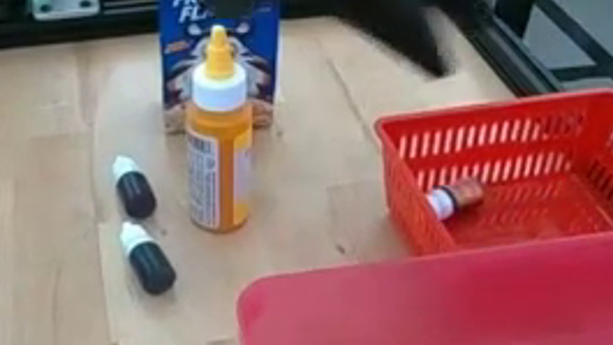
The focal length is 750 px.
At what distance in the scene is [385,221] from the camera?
0.447 meters

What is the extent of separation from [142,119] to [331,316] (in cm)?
23.8

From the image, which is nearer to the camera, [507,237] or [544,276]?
[544,276]

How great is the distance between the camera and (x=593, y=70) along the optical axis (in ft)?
7.374

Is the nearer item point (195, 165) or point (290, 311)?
point (290, 311)

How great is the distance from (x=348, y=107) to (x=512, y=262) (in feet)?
0.715

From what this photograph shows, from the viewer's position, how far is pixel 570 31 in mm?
2412

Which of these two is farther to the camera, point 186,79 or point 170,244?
point 186,79

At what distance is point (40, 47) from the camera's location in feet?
1.873

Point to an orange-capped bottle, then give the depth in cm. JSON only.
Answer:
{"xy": [218, 147], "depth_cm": 39.0}

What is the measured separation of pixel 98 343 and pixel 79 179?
13.0 centimetres

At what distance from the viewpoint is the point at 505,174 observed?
0.465m

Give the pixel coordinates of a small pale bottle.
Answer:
(452, 200)

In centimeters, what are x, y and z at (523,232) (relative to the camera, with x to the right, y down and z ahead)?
(12.3, 3.6, 44.6)

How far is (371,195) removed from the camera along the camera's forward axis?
0.463 meters

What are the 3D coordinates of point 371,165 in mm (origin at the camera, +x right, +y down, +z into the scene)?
(40, -3, 487)

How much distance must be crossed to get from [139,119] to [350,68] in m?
0.164

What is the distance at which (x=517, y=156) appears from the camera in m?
0.462

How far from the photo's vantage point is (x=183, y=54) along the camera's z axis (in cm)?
46.3
